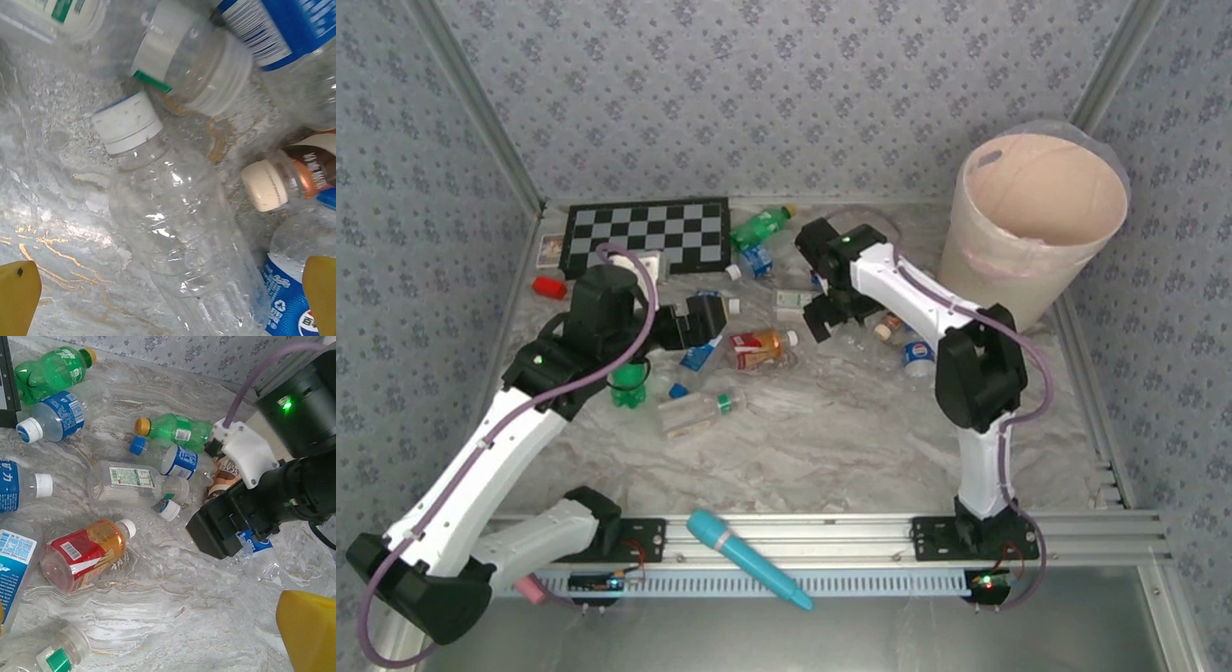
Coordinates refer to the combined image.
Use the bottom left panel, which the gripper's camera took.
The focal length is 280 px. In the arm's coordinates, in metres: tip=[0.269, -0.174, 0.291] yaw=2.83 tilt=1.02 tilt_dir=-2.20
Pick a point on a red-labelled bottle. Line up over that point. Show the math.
Red-labelled bottle: at (85, 552)
Where the gripper would land: (28, 637)
Error right in the picture ≈ 0.039 m
Error up in the picture ≈ 0.087 m
Picture right, in the arm's axes = (cos(yaw), sin(yaw)) = (cos(2.83), sin(2.83)) = (-0.952, 0.307)
Picture up, in the arm's axes = (-sin(yaw), cos(yaw)) = (-0.307, -0.952)
Move = error right × picture right + error up × picture up = 0.039 × (-0.952, 0.307) + 0.087 × (-0.307, -0.952) = (-0.064, -0.071) m
New position = tip + move = (0.269, -0.174) + (-0.064, -0.071) = (0.205, -0.245) m
Length of the move = √((-0.064)² + (-0.071)²) = 0.096 m
Lined up to begin with (within 0.02 m)? 0.096 ≥ 0.02, so no
